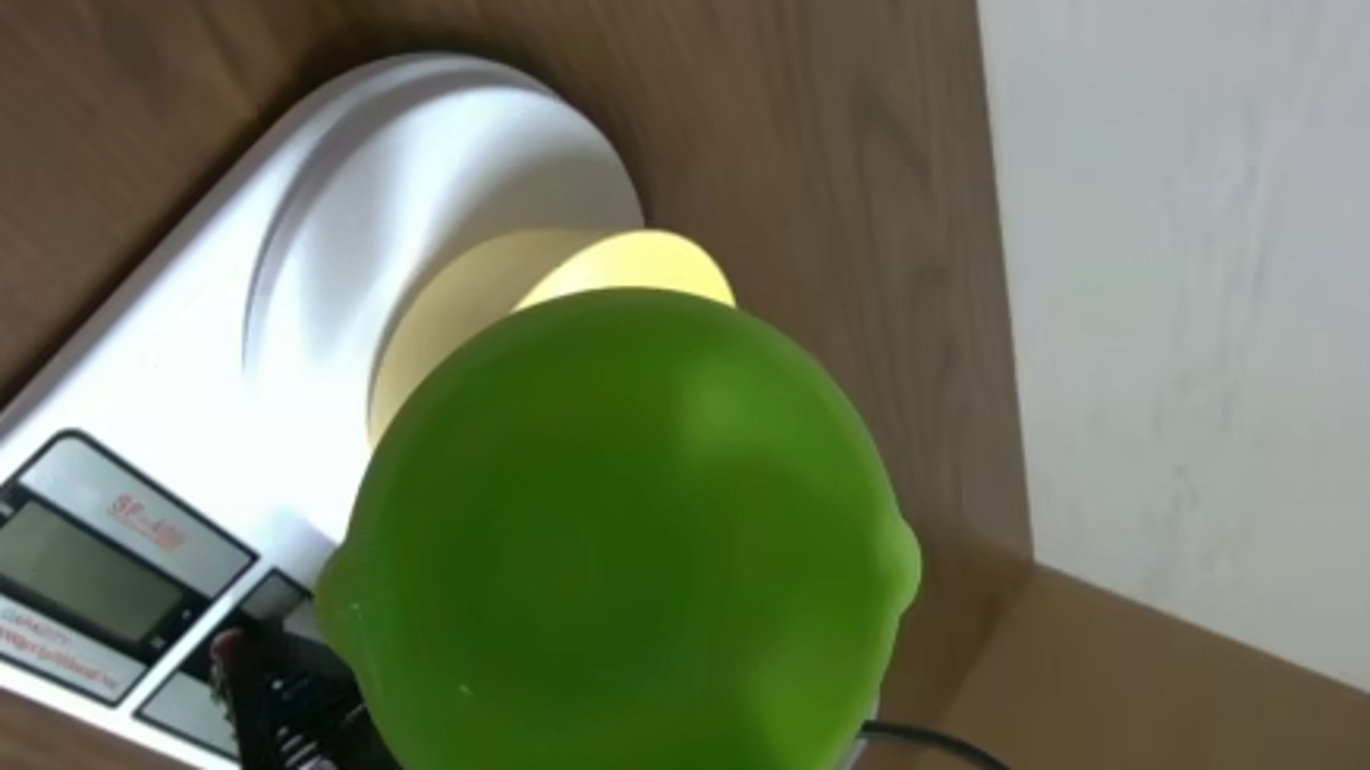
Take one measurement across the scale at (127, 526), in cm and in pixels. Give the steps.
True span ~ 20.1 cm
Opposite edges: (22, 697), (487, 63)
Span in the image = sqrt((487 - 22)**2 + (697 - 63)**2) = 786 px
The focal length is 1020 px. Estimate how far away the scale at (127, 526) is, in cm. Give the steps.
Depth = focal length * true span / span in the image = 1020 * 20.1 / 786 = 26.1 cm
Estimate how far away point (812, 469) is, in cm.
8.2
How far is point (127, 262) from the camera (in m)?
0.245
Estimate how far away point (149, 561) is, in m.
0.260
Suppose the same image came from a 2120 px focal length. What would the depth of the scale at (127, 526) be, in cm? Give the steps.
Depth = focal length * true span / span in the image = 2120 * 20.1 / 786 = 54.2 cm
